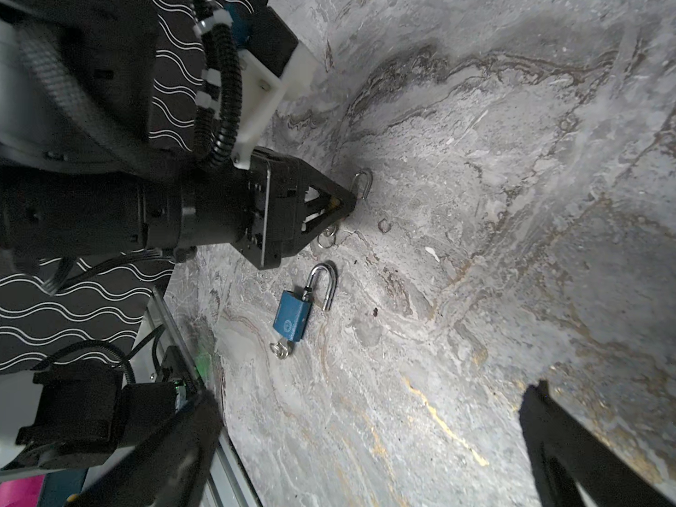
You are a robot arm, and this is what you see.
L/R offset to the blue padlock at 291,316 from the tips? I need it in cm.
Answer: Left 6.9 cm.
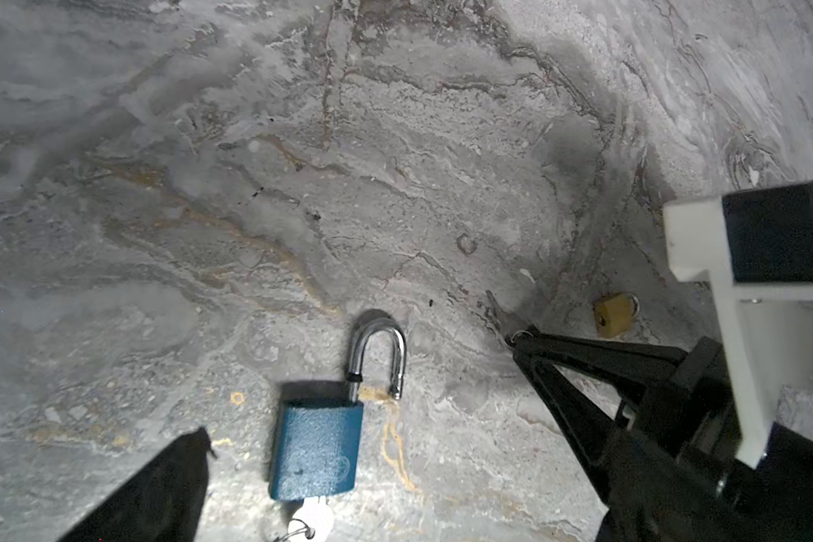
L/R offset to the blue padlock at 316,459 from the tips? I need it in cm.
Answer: Left 3.9 cm.
